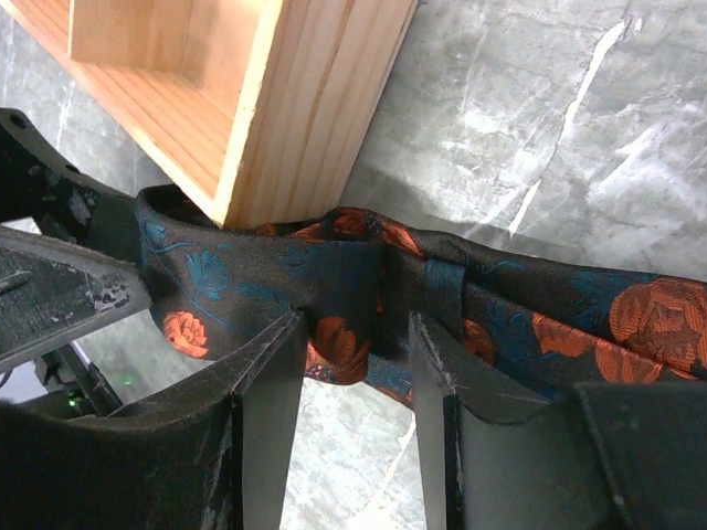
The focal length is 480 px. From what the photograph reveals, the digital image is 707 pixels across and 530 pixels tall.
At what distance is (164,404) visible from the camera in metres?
0.076

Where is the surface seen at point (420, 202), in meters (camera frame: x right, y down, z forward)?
(0.022, -0.020, 0.153)

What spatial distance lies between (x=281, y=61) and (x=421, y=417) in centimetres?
9.3

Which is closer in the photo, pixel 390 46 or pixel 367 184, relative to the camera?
pixel 390 46

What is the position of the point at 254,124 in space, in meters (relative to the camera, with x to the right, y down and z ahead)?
(-0.026, -0.037, 0.127)

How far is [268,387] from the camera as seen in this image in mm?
99

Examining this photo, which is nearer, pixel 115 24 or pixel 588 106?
pixel 588 106

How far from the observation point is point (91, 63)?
7.78 inches

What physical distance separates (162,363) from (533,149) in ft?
0.844

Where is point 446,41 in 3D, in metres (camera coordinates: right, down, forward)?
(0.027, -0.065, 0.137)

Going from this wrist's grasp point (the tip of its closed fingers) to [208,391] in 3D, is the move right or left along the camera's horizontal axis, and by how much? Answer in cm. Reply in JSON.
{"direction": "left", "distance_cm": 2.7}

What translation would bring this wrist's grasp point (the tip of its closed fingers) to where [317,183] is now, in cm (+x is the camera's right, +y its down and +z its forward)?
(-1.3, -4.5, 1.1)

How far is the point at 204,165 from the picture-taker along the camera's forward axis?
161mm

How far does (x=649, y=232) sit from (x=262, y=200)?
0.105m

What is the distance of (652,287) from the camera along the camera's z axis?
0.107m

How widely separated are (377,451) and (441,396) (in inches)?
4.69

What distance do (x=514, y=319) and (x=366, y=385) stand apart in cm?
7.5

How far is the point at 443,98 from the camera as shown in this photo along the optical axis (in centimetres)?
14.1

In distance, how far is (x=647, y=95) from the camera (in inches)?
4.17

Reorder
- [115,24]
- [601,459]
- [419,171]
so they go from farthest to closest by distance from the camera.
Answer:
[115,24], [419,171], [601,459]

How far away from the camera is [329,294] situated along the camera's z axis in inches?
5.72

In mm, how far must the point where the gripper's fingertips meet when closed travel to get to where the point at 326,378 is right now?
23

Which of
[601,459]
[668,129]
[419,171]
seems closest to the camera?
[601,459]

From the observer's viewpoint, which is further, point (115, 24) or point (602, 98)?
point (115, 24)

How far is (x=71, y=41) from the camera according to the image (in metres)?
0.189

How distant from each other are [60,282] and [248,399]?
4.01 inches

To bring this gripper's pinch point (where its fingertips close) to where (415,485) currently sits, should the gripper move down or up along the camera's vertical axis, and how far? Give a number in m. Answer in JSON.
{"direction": "down", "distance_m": 0.063}
